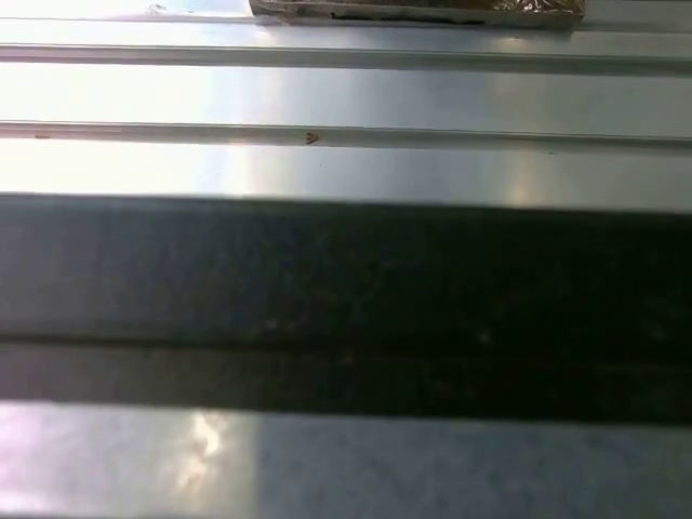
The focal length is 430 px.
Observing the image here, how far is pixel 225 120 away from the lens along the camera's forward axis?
0.678ft

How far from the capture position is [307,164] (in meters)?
0.205

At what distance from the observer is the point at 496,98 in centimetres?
20.3

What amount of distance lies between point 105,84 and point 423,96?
0.156 metres

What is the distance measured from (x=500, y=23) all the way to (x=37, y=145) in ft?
0.764

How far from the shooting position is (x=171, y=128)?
208 mm

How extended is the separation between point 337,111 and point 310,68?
26mm

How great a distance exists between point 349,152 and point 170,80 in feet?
0.314

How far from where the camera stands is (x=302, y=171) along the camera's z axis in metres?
0.205

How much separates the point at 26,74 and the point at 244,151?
11.7cm

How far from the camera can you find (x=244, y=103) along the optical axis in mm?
207

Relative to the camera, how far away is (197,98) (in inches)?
8.18

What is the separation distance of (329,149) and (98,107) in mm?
116

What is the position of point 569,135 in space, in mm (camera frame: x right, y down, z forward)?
(106, -60, 199)

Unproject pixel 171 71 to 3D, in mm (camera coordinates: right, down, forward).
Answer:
(-85, -95, 210)

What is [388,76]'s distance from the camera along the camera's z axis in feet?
0.677

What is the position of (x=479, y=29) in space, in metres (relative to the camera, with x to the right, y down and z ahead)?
(0.066, -0.114, 0.206)

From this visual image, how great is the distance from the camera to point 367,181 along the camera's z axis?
0.203m
